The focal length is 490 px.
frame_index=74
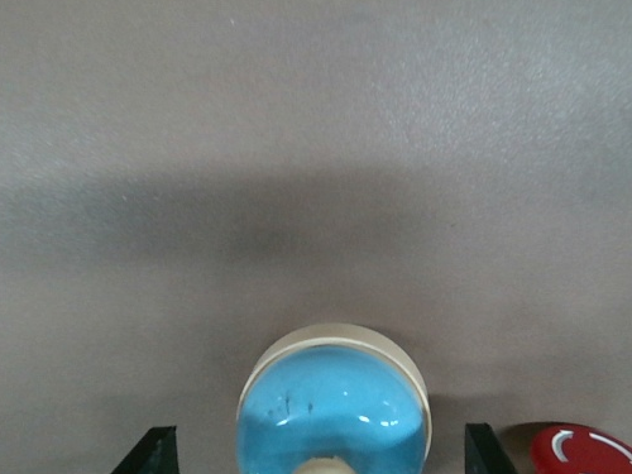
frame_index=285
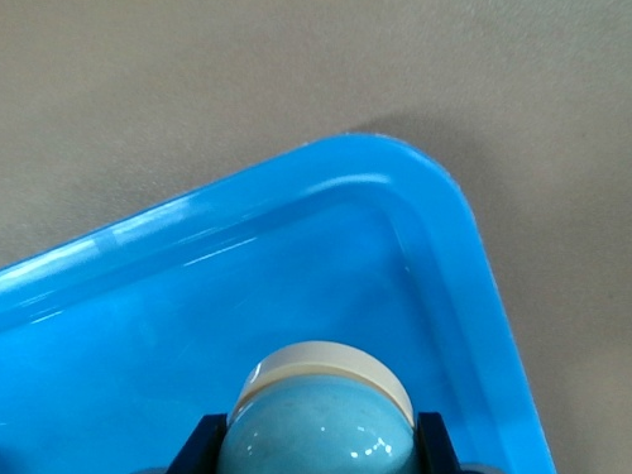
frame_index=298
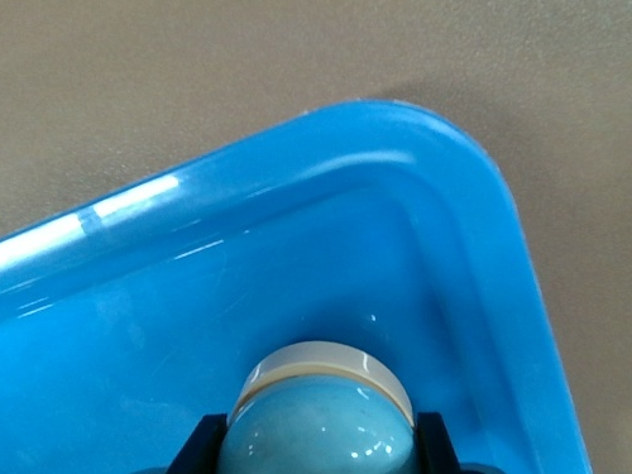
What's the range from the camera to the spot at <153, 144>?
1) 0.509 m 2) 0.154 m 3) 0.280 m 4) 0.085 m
2) 0.154 m
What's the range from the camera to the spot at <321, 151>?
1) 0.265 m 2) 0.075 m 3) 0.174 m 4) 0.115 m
4) 0.115 m
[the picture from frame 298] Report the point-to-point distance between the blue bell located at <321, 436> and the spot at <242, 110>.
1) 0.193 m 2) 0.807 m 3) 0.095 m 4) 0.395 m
3) 0.095 m
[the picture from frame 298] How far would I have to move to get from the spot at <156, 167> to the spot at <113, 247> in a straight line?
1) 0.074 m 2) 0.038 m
2) 0.038 m
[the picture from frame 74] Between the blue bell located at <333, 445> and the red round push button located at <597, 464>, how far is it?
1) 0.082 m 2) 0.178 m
1) 0.082 m
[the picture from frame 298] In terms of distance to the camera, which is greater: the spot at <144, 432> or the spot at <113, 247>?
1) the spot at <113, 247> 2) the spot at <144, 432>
2) the spot at <144, 432>
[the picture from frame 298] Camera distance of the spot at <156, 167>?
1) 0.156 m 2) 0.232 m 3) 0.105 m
1) 0.156 m
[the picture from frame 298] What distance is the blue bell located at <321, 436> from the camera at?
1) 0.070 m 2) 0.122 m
2) 0.122 m
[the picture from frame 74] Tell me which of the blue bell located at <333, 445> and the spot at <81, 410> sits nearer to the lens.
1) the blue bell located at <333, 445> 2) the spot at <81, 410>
1) the blue bell located at <333, 445>
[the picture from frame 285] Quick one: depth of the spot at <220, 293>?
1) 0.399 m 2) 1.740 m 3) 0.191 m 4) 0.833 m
3) 0.191 m
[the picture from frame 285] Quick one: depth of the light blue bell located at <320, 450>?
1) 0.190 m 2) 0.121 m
2) 0.121 m
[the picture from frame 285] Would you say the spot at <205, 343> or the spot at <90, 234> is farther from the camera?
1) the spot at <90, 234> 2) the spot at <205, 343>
2) the spot at <205, 343>
